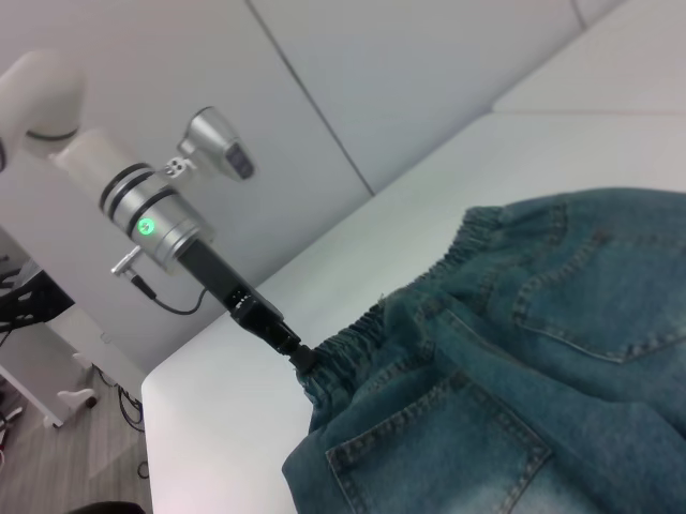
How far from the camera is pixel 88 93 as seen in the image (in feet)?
2.290

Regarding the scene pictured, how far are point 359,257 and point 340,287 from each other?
0.052 meters

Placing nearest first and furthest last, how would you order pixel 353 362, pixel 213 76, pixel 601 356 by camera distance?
pixel 601 356 < pixel 353 362 < pixel 213 76

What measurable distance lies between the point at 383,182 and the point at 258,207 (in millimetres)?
168

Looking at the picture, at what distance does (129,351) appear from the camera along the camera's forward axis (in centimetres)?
81.2

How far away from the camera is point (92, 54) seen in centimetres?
68.9

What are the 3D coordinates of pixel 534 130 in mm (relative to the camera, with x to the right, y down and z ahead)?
(204, -143, 722)

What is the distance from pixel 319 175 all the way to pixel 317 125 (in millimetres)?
61

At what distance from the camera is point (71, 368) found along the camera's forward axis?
108.13 inches

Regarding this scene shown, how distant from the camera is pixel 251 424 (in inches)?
22.30

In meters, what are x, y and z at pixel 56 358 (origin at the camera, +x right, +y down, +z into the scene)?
(-1.210, 0.410, 2.698)

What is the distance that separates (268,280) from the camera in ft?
2.728

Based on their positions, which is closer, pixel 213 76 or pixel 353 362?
pixel 353 362

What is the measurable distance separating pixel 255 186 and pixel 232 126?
0.256ft

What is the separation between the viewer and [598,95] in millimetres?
696

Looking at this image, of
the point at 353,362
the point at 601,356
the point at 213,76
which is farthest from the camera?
the point at 213,76

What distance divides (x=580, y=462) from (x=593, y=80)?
53.7cm

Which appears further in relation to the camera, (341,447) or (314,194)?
(314,194)

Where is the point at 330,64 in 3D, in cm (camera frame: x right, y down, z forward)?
(-2.3, -23.2, 77.9)

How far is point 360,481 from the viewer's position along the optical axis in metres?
0.419

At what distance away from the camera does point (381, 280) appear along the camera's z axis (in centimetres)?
64.2

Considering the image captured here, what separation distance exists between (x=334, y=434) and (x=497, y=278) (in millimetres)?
165

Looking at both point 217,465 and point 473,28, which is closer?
point 217,465
